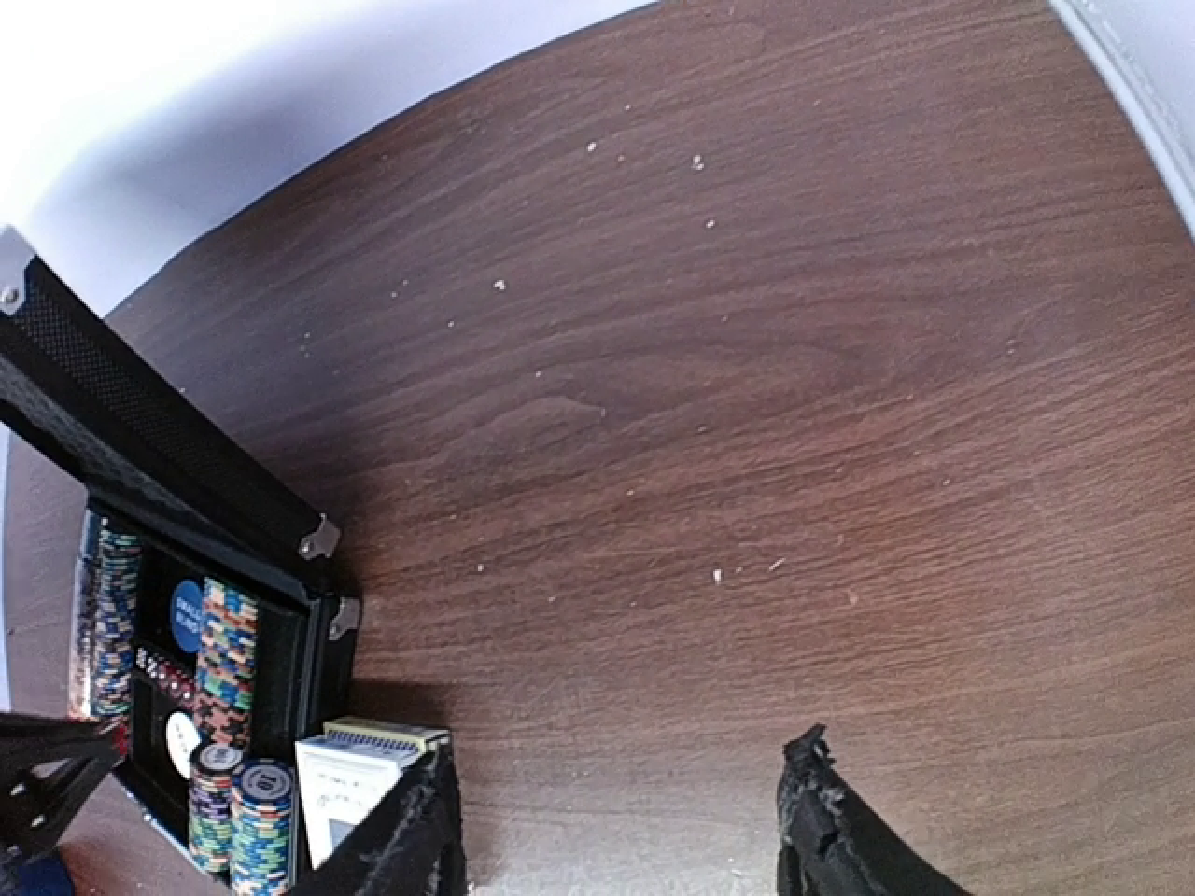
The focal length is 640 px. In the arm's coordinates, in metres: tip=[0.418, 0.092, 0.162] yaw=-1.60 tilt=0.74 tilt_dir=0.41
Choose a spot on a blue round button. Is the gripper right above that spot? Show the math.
Blue round button: pixel (189, 596)
Where the gripper would land: (759, 672)
Error right in the picture ≈ -0.348 m
Error up in the picture ≈ 0.021 m
Picture right, in the arm's axes = (cos(yaw), sin(yaw)) = (cos(-1.60), sin(-1.60)) = (-0.029, -1.000)
Picture up, in the arm's axes = (-sin(yaw), cos(yaw)) = (1.000, -0.029)
Move = error right * picture right + error up * picture up = -0.348 * (-0.029, -1.000) + 0.021 * (1.000, -0.029) = (0.031, 0.347) m
Target = tip + move = (0.418, 0.092) + (0.031, 0.347) = (0.449, 0.439) m
Distance to move = sqrt(0.031^2 + 0.347^2) = 0.348 m
Lined up (within 0.02 m)? 0.348 >= 0.02, so no
